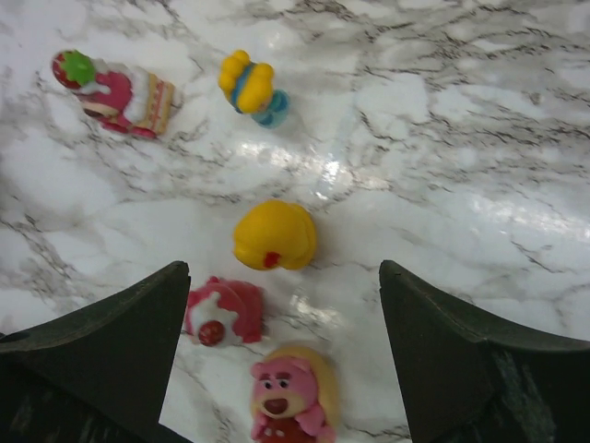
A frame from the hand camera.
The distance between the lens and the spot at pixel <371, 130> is 8.6 inches.
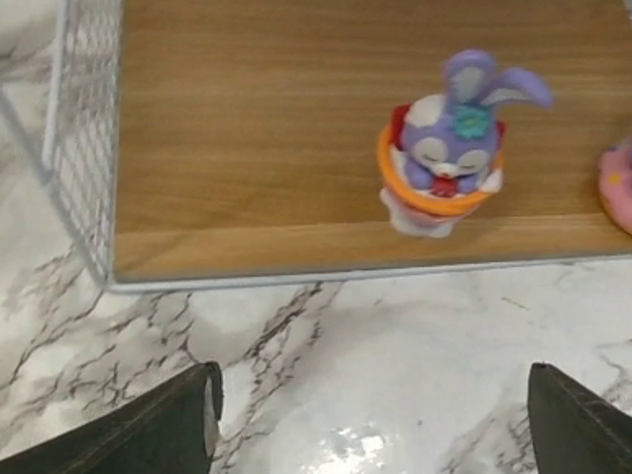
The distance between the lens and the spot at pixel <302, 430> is 10.3 inches.
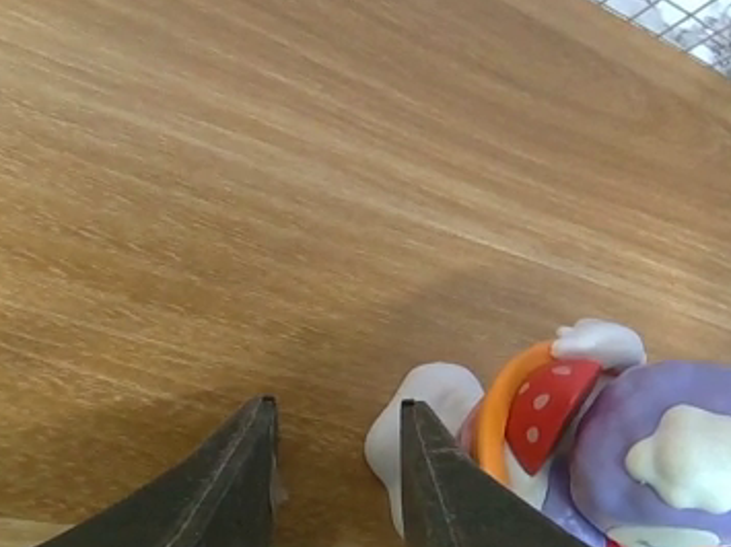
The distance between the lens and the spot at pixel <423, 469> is 4.2 inches.
